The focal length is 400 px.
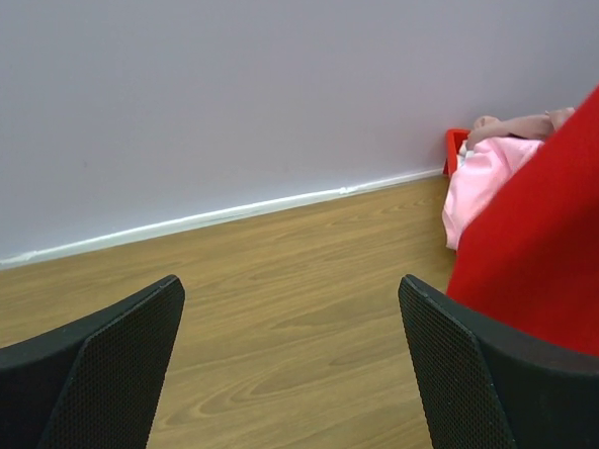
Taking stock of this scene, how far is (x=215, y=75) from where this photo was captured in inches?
22.20

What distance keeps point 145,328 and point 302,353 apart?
381 millimetres

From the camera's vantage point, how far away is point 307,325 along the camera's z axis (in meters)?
0.505

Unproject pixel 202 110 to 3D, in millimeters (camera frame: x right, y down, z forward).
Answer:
(-142, -167, 587)

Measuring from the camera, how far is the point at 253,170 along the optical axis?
675 mm

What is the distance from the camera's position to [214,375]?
0.452 metres

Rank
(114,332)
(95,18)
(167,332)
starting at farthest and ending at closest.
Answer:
(95,18) → (167,332) → (114,332)

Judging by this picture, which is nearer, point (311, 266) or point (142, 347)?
point (142, 347)

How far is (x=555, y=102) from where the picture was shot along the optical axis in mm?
802

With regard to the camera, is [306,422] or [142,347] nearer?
[142,347]

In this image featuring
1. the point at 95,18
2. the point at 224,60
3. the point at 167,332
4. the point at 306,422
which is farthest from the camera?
the point at 224,60

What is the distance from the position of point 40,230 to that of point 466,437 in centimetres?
69.2

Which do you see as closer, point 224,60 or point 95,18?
point 95,18

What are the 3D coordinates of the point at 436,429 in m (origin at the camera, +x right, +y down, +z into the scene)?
(0.039, 0.058, 0.109)

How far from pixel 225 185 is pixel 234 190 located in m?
0.019

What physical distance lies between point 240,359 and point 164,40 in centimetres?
41.5

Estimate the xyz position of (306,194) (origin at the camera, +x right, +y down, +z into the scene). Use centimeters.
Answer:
(1.2, -5.4, 73.1)

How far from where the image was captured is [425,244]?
2.040 ft

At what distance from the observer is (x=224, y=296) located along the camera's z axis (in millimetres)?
544

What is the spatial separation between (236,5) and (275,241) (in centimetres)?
33.5

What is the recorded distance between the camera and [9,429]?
64 mm

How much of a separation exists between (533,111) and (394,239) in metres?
0.444

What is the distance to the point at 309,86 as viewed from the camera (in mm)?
618
